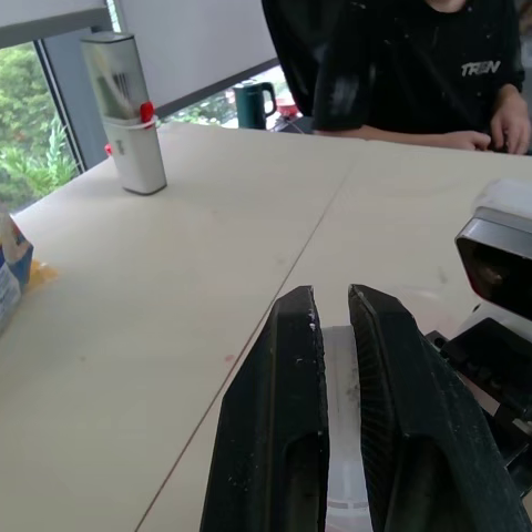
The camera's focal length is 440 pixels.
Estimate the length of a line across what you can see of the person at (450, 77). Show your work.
True size ≈ 45.0 cm
Endpoints: (318, 77), (523, 77)
Apparent size = 523 − 318 = 205 px
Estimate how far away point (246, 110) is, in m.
1.451
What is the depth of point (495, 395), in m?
0.160
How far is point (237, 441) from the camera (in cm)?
6.1
